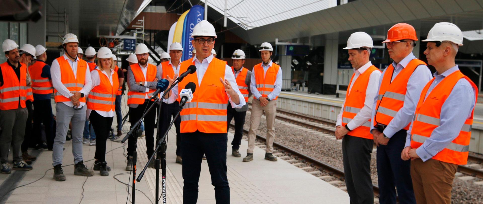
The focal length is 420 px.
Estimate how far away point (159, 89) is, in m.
3.83
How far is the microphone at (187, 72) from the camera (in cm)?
366.0
